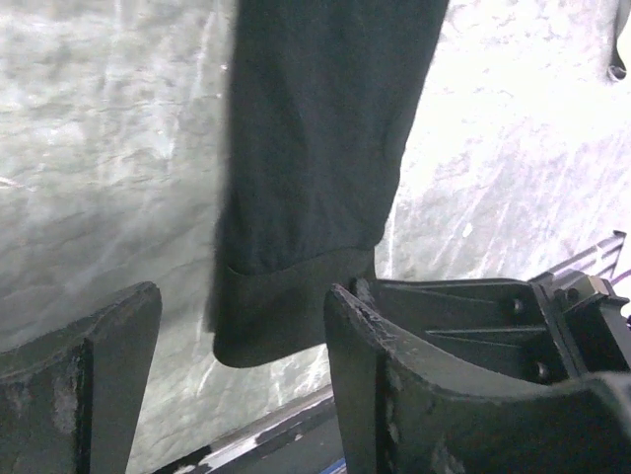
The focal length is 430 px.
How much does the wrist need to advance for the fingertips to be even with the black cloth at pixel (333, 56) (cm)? 7.5 centimeters.
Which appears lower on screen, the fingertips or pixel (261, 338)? Pixel (261, 338).
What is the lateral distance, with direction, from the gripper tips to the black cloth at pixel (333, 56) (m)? 0.035 meters to the right.
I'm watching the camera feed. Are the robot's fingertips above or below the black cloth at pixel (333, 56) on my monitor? Below.
